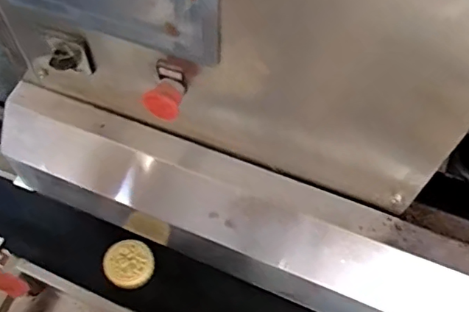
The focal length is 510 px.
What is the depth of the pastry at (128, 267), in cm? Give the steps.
Edges: (102, 264), (155, 264)
Actual size ~ 7.9 cm
Size in the image = 155 - 102 = 53 px
Depth = focal length * actual size / size in the image = 510 * 7.9 / 53 = 76.0 cm
